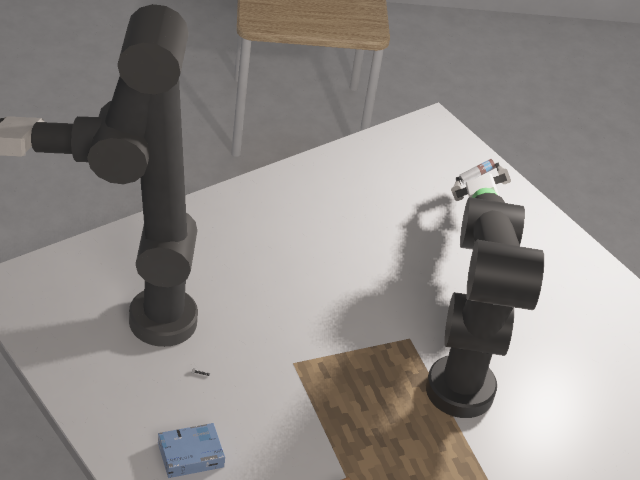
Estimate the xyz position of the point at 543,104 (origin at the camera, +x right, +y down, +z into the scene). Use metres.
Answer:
(0.744, -0.451, 4.479)

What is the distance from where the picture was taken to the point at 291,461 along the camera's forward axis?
2.14 metres

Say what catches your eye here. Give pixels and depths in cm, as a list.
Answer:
- battery [477, 171]: 255.2 cm

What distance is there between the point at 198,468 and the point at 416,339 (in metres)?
0.48

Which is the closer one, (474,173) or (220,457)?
(220,457)

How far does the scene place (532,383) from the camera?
232.3 cm

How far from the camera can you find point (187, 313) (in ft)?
7.55

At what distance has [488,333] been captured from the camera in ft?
6.91

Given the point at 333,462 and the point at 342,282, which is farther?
the point at 342,282

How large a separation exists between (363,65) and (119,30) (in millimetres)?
827

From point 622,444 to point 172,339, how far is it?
2.543 feet

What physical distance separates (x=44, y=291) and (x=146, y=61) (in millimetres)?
617

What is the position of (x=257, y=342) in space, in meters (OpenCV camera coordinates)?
(-0.108, 0.177, 2.318)

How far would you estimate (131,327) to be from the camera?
229.4cm

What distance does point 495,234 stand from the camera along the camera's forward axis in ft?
6.89

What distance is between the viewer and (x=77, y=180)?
3.94m

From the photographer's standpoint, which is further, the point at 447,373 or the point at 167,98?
the point at 447,373

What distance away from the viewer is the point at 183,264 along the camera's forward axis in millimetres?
2160
